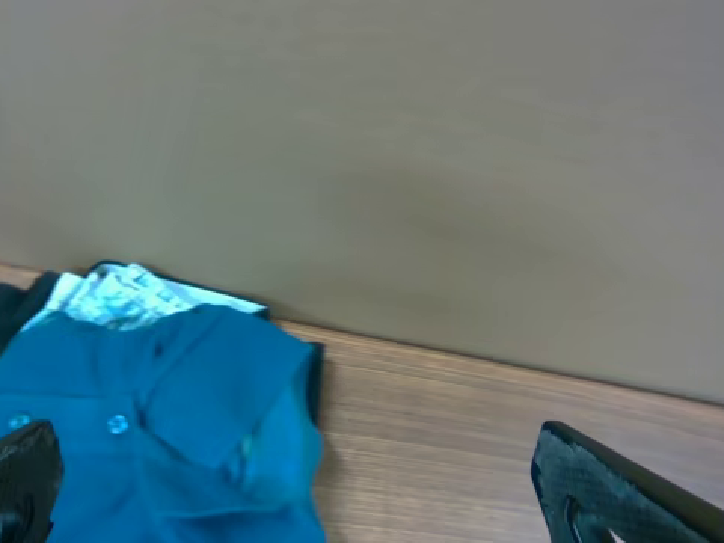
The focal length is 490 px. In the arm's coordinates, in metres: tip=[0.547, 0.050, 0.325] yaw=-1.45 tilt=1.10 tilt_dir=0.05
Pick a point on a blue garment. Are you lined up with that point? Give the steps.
Blue garment: at (171, 398)
Going straight down, the gripper lands: below the picture
Gap right in the picture ≈ -0.052 m
Gap up in the picture ≈ 0.092 m
Picture right, in the arm's axes = (cos(yaw), sin(yaw)) = (cos(-1.45), sin(-1.45)) = (0.121, -0.993)
Picture up, in the arm's axes = (-sin(yaw), cos(yaw)) = (0.993, 0.121)
Move = gap right * picture right + gap up * picture up = -0.052 * (0.121, -0.993) + 0.092 * (0.993, 0.121) = (0.085, 0.063) m
New position = tip + move = (0.547, 0.050) + (0.085, 0.063) = (0.632, 0.113) m
Distance to move = sqrt(0.085^2 + 0.063^2) = 0.106 m
Lined up (within 0.02 m)? 0.106 >= 0.02, so no
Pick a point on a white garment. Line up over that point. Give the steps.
White garment: at (121, 299)
Going straight down, the gripper lands: below the picture
Gap right in the picture ≈ -0.109 m
Gap up in the picture ≈ 0.189 m
Picture right, in the arm's axes = (cos(yaw), sin(yaw)) = (cos(-1.45), sin(-1.45)) = (0.121, -0.993)
Picture up, in the arm's axes = (-sin(yaw), cos(yaw)) = (0.993, 0.121)
Move = gap right * picture right + gap up * picture up = -0.109 * (0.121, -0.993) + 0.189 * (0.993, 0.121) = (0.174, 0.131) m
New position = tip + move = (0.547, 0.050) + (0.174, 0.131) = (0.721, 0.181) m
Distance to move = sqrt(0.174^2 + 0.131^2) = 0.218 m
Lined up before the move (within 0.02 m)? 0.218 >= 0.02, so no
